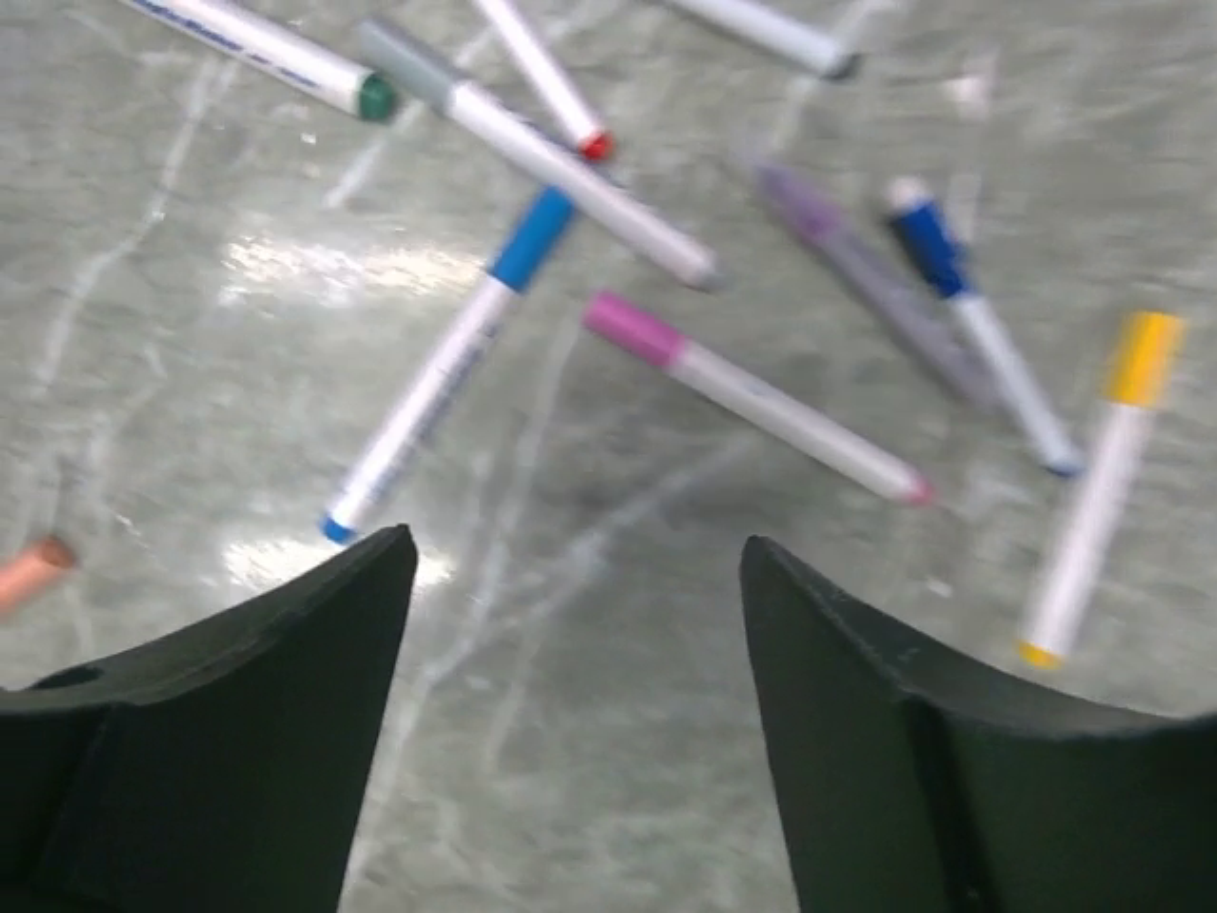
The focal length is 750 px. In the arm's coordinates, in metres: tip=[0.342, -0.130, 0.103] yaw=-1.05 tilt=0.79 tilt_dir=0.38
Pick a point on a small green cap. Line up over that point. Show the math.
Small green cap: pixel (377, 99)
Spot straight below the gripper: (552, 488)
Error right in the picture ~ -0.050 m
Error up in the picture ~ 0.112 m
Picture right, in the arm's axes = (cos(yaw), sin(yaw)) = (cos(-1.05), sin(-1.05)) = (0.498, -0.867)
Picture up, in the arm's axes = (-sin(yaw), cos(yaw)) = (0.867, 0.498)
Move = error right * picture right + error up * picture up = -0.050 * (0.498, -0.867) + 0.112 * (0.867, 0.498) = (0.072, 0.099) m
New position = tip + move = (0.342, -0.130) + (0.072, 0.099) = (0.414, -0.031) m
Distance to move = sqrt(0.072**2 + 0.099**2) = 0.122 m
Already lined up (within 0.02 m)? 0.122 >= 0.02, so no
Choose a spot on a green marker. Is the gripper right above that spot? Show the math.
Green marker: pixel (225, 27)
Spot straight below the gripper: (552, 488)
Error right in the picture ~ -0.090 m
Error up in the picture ~ 0.129 m
Picture right, in the arm's axes = (cos(yaw), sin(yaw)) = (cos(-1.05), sin(-1.05)) = (0.498, -0.867)
Picture up, in the arm's axes = (-sin(yaw), cos(yaw)) = (0.867, 0.498)
Move = error right * picture right + error up * picture up = -0.090 * (0.498, -0.867) + 0.129 * (0.867, 0.498) = (0.067, 0.142) m
New position = tip + move = (0.342, -0.130) + (0.067, 0.142) = (0.409, 0.012) m
Distance to move = sqrt(0.067**2 + 0.142**2) = 0.157 m
Lined up (within 0.02 m)? 0.157 >= 0.02, so no
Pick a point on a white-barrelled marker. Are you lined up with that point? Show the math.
White-barrelled marker: pixel (407, 61)
Spot straight below the gripper: (552, 488)
Error right in the picture ~ -0.041 m
Error up in the picture ~ 0.123 m
Picture right, in the arm's axes = (cos(yaw), sin(yaw)) = (cos(-1.05), sin(-1.05)) = (0.498, -0.867)
Picture up, in the arm's axes = (-sin(yaw), cos(yaw)) = (0.867, 0.498)
Move = error right * picture right + error up * picture up = -0.041 * (0.498, -0.867) + 0.123 * (0.867, 0.498) = (0.086, 0.097) m
New position = tip + move = (0.342, -0.130) + (0.086, 0.097) = (0.428, -0.033) m
Distance to move = sqrt(0.086**2 + 0.097**2) = 0.130 m
Lined up (within 0.02 m)? 0.130 >= 0.02, so no
